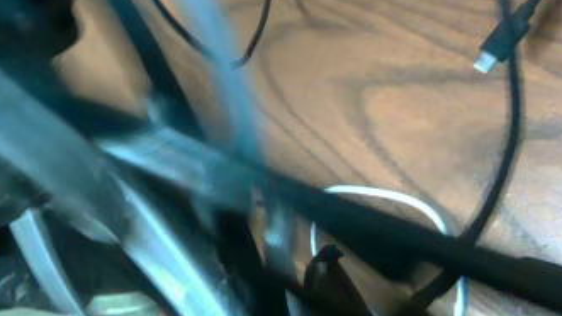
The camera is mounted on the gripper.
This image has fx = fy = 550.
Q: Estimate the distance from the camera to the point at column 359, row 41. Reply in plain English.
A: The point at column 359, row 41 is at a depth of 33.4 cm.
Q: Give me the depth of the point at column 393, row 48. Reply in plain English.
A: The distance between the lens and the point at column 393, row 48 is 31.2 cm.
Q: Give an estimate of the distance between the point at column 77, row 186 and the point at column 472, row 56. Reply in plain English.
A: The actual distance between the point at column 77, row 186 and the point at column 472, row 56 is close to 22.8 cm.
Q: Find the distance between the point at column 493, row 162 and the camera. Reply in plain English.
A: The photo places the point at column 493, row 162 at a depth of 26.0 cm.
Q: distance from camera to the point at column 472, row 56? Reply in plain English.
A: Measured from the camera, the point at column 472, row 56 is 26.9 cm away.
